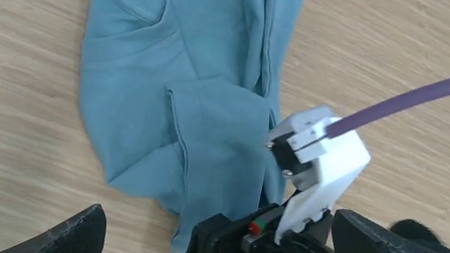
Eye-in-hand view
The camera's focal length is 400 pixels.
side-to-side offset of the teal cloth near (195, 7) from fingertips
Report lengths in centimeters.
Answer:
Roughly 2.8cm left.
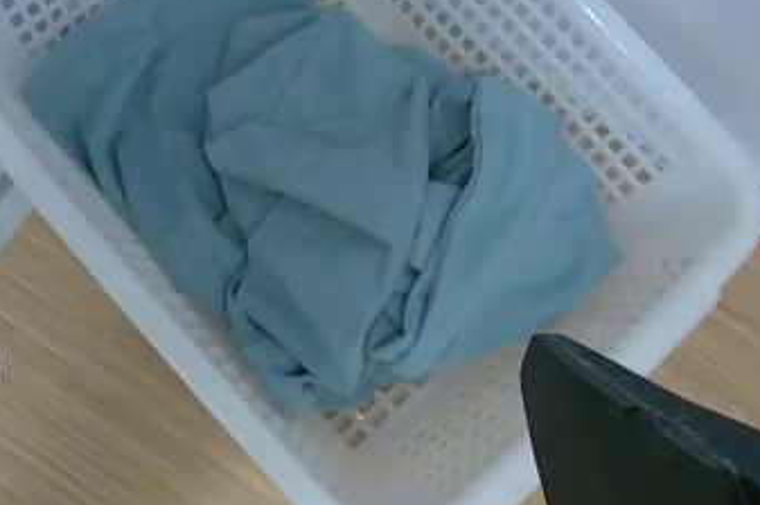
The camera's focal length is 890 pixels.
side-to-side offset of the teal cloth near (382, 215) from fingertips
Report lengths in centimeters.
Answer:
Roughly 4.9cm right.
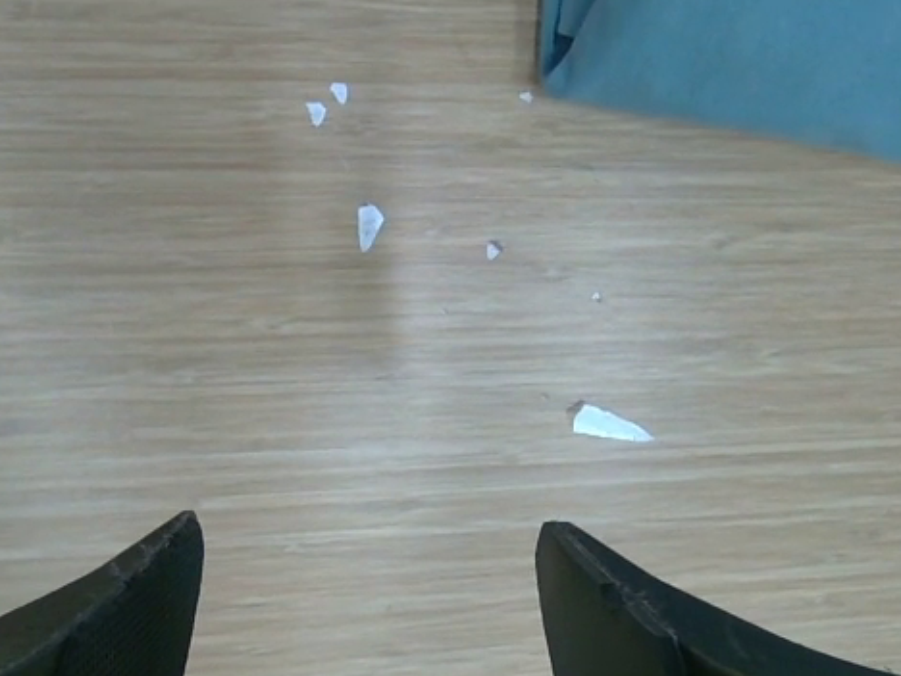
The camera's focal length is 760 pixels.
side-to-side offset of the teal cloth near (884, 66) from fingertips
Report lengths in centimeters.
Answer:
Roughly 18.8cm right.
